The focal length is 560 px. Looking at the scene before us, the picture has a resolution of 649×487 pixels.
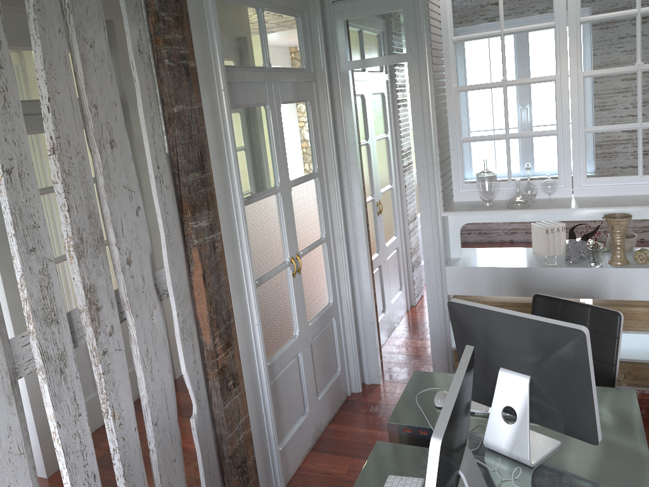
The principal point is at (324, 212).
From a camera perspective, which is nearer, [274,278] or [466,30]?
[274,278]

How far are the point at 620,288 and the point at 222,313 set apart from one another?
225cm

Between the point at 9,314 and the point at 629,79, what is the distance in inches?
147

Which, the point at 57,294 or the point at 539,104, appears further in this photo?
the point at 539,104

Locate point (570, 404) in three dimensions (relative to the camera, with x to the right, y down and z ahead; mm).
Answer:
(760, 594, 1737)

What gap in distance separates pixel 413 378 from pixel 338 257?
133 cm

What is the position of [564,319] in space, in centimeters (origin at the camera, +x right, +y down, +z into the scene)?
(112, 50, 262)

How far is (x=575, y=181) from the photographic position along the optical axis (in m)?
3.44

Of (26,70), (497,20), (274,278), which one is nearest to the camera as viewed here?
(274,278)

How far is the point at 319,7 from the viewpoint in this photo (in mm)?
3367

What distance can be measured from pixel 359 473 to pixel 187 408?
56.3 inches

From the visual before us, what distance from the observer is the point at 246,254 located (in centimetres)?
254

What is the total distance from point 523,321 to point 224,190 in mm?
1324

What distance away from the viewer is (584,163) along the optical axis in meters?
3.41

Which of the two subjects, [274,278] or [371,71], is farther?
[371,71]

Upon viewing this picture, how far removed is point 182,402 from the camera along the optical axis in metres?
3.96

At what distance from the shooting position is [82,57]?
179 cm

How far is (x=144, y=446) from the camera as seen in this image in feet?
11.4

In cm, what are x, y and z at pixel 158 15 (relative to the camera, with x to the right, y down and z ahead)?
(-62, -73, 208)

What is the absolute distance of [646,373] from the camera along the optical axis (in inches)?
126

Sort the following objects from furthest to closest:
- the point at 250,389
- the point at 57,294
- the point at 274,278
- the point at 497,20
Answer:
the point at 497,20 > the point at 274,278 > the point at 250,389 > the point at 57,294

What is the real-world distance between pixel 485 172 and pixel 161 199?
2096mm

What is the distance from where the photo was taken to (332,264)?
361cm
